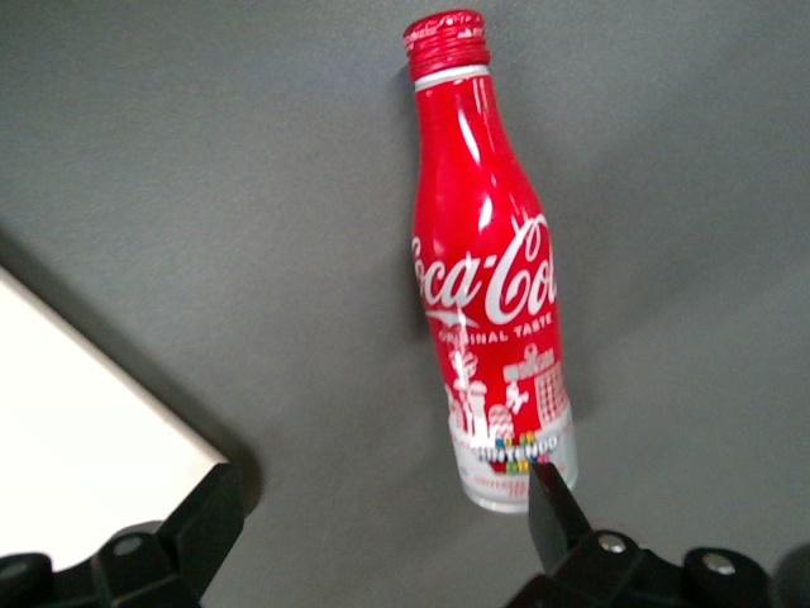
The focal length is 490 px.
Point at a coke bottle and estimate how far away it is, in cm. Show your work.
Location: (490, 272)
Endpoints: (414, 270), (552, 254)
Size in the image = √((552 − 414)² + (270 − 254)²) = 139 px
True size ≈ 5.1 cm
Distance from the camera = focal length × true size ÷ size in the image = 490 × 5.1 ÷ 139 = 18.0 cm
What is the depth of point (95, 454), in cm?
22.7
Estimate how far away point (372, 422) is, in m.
0.233
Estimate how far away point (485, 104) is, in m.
0.163
